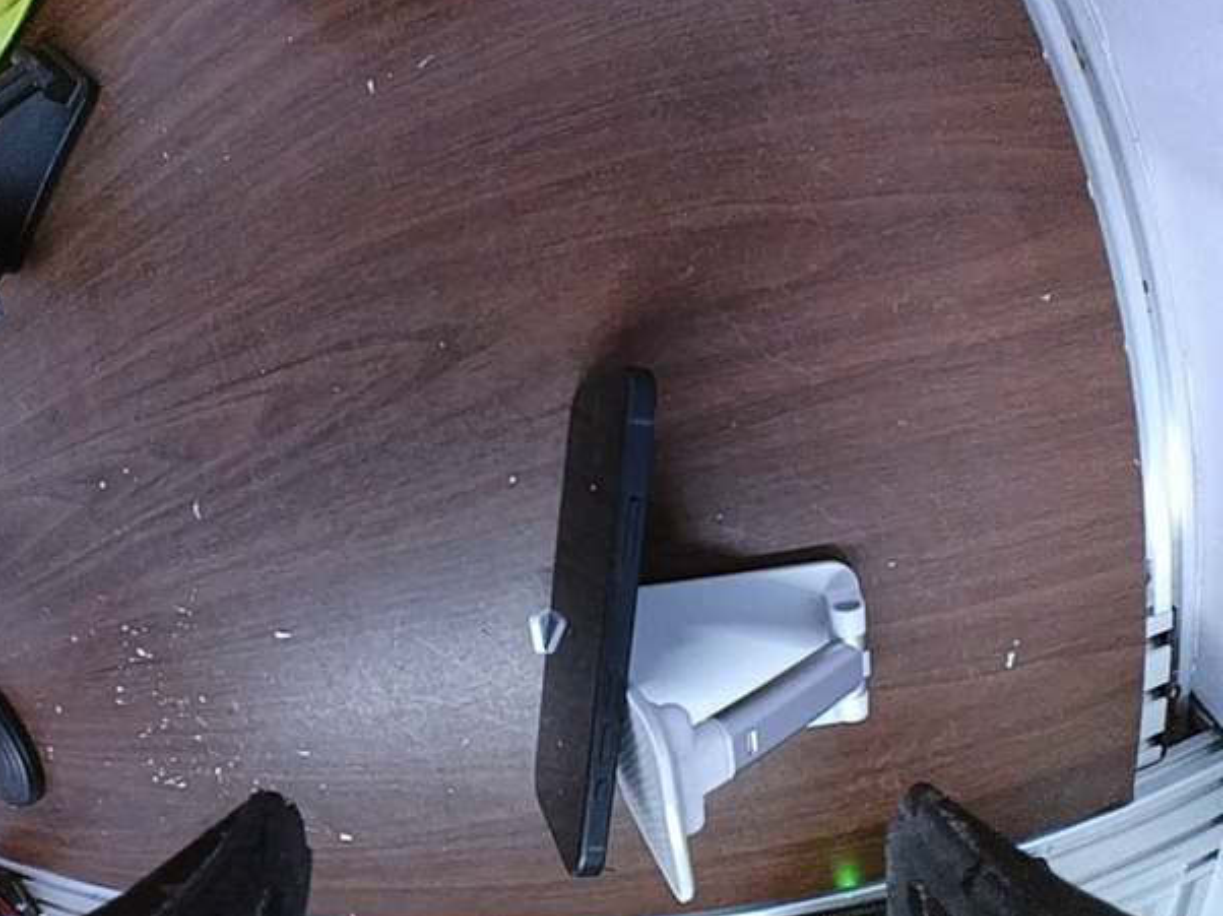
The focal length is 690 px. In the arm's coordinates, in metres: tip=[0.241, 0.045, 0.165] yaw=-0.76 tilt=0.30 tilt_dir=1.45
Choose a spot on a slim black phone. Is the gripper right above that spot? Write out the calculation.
Slim black phone: at (598, 620)
Where the gripper would land: (671, 546)
Gap right in the picture ≈ -0.015 m
Gap up in the picture ≈ 0.000 m
Picture right, in the arm's axes = (cos(yaw), sin(yaw)) = (cos(-0.76), sin(-0.76)) = (0.725, -0.689)
Picture up, in the arm's axes = (-sin(yaw), cos(yaw)) = (0.689, 0.725)
Move = gap right × picture right + gap up × picture up = -0.015 × (0.725, -0.689) + 0.000 × (0.689, 0.725) = (-0.011, 0.010) m
New position = tip + move = (0.241, 0.045) + (-0.011, 0.010) = (0.230, 0.055) m
Length of the move = √((-0.011)² + 0.010²) = 0.015 m
Lined up (within 0.02 m)? 0.015 < 0.02, so yes
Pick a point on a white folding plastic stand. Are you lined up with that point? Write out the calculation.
White folding plastic stand: at (746, 669)
Where the gripper would land: (671, 546)
Gap right in the picture ≈ 0.029 m
Gap up in the picture ≈ -0.045 m
Picture right, in the arm's axes = (cos(yaw), sin(yaw)) = (cos(-0.76), sin(-0.76)) = (0.725, -0.689)
Picture up, in the arm's axes = (-sin(yaw), cos(yaw)) = (0.689, 0.725)
Move = gap right × picture right + gap up × picture up = 0.029 × (0.725, -0.689) + (-0.045) × (0.689, 0.725) = (-0.010, -0.053) m
New position = tip + move = (0.241, 0.045) + (-0.010, -0.053) = (0.231, -0.008) m
Length of the move = √((-0.010)² + (-0.053)²) = 0.054 m
Lined up (within 0.02 m)? 0.054 ≥ 0.02, so no
